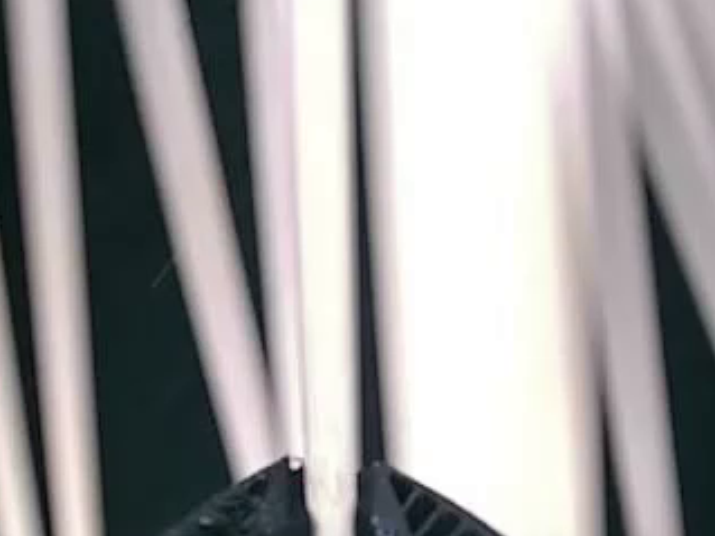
What's the camera depth reading for the surface at (x=503, y=465)? Roughly is fine. -> Its depth is about 203 millimetres.
How far is the surface at (x=592, y=507) from me, looking through this camera? Roughly is fine. -> Close to 212 millimetres.
The surface at (x=507, y=268) and the surface at (x=516, y=81): distance? Roughly is fine. -> They're about 39 millimetres apart.
How far is the surface at (x=175, y=126) from me, looking through this camera? Roughly is fine. -> The surface at (x=175, y=126) sits about 207 millimetres away.
How far does the camera sit from the surface at (x=516, y=81)? Roughly is fine. -> The surface at (x=516, y=81) sits about 214 millimetres away.
